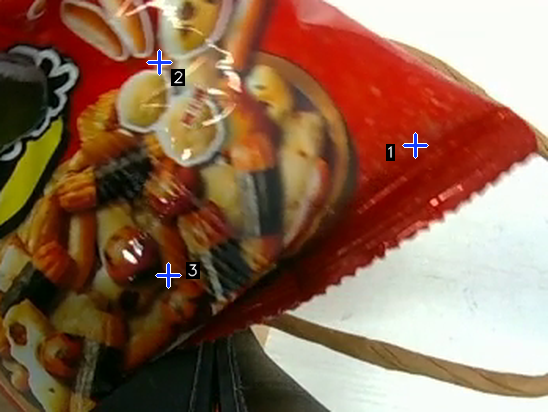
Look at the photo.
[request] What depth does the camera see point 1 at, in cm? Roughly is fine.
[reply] 10 cm
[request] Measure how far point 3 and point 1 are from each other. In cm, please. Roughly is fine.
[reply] 4 cm
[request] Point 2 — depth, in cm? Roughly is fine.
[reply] 10 cm
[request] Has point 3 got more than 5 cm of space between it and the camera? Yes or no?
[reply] yes
